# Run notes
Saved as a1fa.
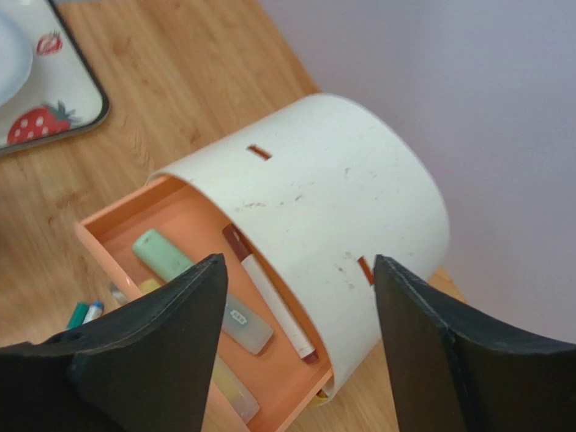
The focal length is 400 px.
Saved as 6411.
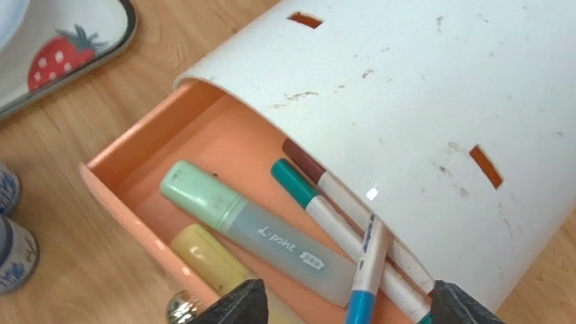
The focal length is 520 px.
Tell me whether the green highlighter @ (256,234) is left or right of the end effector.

left

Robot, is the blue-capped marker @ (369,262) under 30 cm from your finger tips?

yes

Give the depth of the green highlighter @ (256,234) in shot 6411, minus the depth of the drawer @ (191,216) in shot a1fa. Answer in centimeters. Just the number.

-4.7

